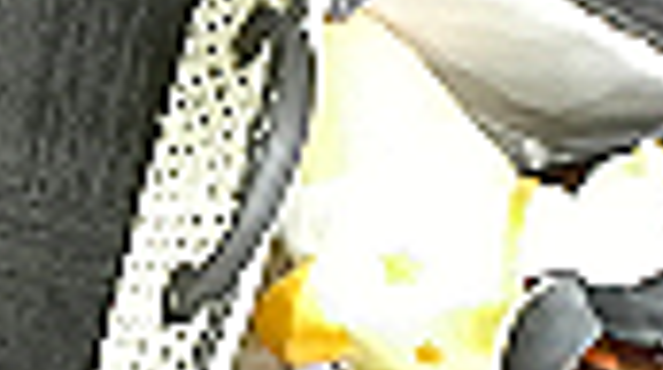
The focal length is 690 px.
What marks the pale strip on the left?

It is covered with small dark dots or holes.

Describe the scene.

A pale strip with a curved dark handle-like piece runs beside a dark surface on the left. A bright white and yellow object fills the middle, with a pale grey shape above it and dark grey pieces at the lower right.

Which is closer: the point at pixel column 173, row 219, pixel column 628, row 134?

I'd say the point at pixel column 173, row 219.

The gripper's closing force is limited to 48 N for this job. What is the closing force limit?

48 N

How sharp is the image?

Blurry and pixelated

